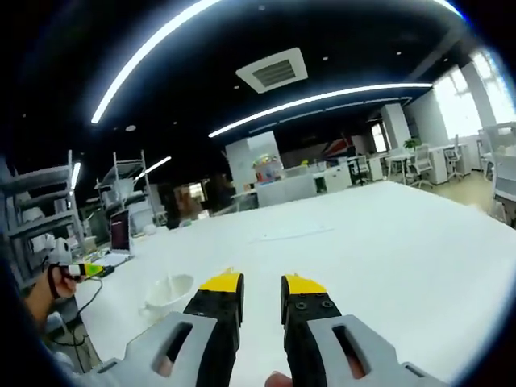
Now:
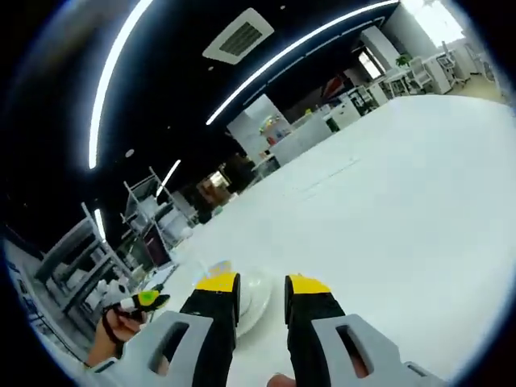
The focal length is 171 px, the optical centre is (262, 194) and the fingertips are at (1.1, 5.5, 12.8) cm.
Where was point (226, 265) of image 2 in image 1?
[188, 279]
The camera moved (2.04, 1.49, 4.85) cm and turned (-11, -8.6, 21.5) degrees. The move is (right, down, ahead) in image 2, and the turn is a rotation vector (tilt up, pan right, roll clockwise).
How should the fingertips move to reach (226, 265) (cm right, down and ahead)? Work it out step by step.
Match in image 1: (188, 279)
Lens distortion: too large to triangulate
Depth ≈ 24.2 cm
Right of the camera ≈ -5.4 cm
Down from the camera ≈ 10.8 cm
From the fingertips = (right, down, depth) − fingertips = (-5.4, 10.8, 24.2) − (1.1, 5.5, 12.8) = (-6.5, 5.3, 11.4) cm
Would closing now pinch that exact spot? no
